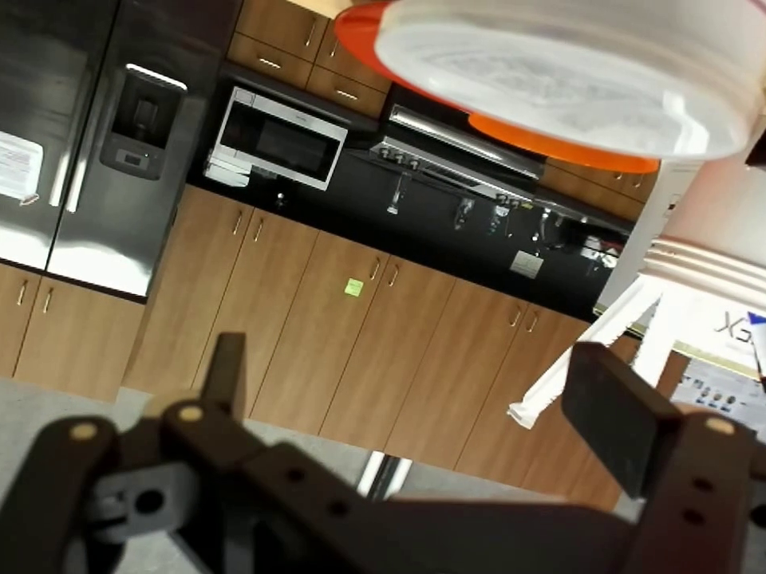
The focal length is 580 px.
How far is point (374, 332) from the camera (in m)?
3.363
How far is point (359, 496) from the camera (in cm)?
8.4
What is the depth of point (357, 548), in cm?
7.3
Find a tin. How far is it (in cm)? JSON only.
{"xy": [570, 71], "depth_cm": 11.3}
